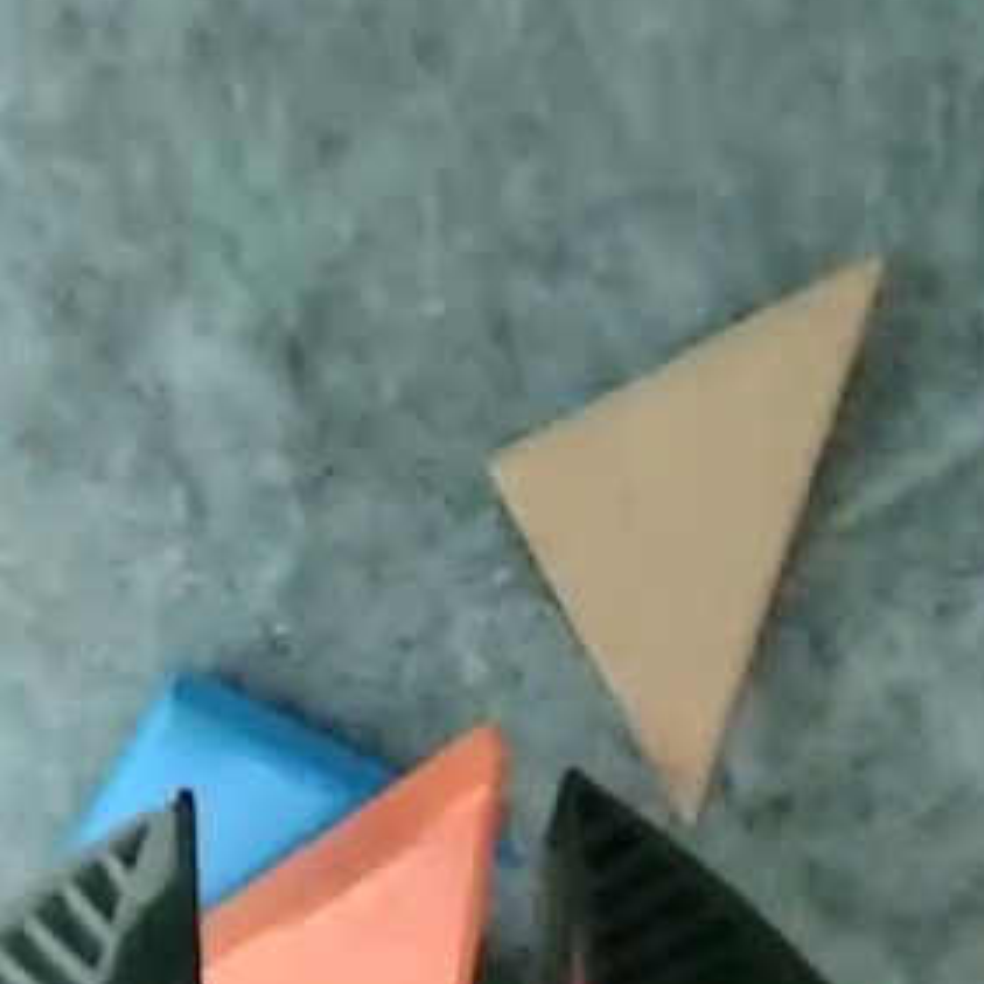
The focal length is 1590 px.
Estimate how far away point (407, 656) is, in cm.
13.4
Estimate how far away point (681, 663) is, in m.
0.13
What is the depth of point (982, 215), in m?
0.12
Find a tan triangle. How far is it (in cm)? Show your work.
Pixel: (695, 506)
Opposite edges: (513, 444), (797, 544)
Apparent span = sqrt((797 - 513)^2 + (544 - 444)^2) = 301 px
Actual span ≈ 2.4 cm
Depth = focal length * actual span / apparent span = 1590 * 2.4 / 301 = 12.7 cm
